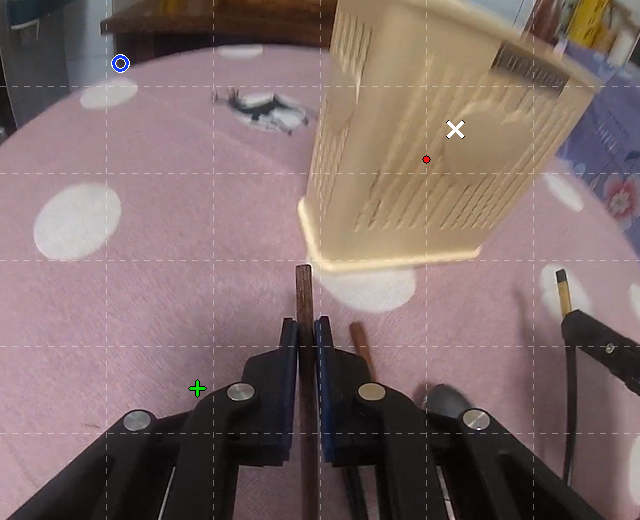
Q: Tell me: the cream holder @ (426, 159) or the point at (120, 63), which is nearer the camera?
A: the cream holder @ (426, 159)
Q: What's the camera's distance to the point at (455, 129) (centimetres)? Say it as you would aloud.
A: thirteen centimetres
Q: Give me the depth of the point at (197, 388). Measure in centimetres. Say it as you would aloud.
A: fourteen centimetres
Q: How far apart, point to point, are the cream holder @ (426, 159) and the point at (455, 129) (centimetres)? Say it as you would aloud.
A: two centimetres
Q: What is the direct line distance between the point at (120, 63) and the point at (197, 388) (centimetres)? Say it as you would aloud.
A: eighty-five centimetres
